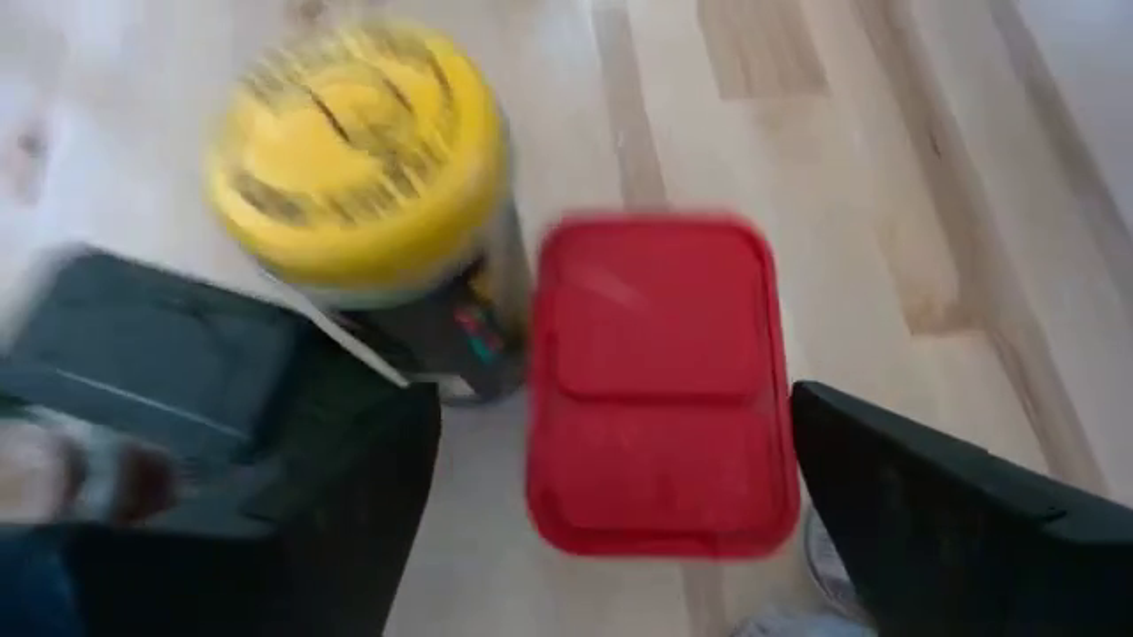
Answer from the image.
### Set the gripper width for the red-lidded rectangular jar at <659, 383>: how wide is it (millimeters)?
46 millimeters

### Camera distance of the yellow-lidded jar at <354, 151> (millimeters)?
86 millimeters

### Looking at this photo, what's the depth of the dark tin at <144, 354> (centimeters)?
10.4 centimeters

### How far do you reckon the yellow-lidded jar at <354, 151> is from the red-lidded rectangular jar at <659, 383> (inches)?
2.5 inches

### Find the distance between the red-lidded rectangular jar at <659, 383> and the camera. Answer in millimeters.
101 millimeters

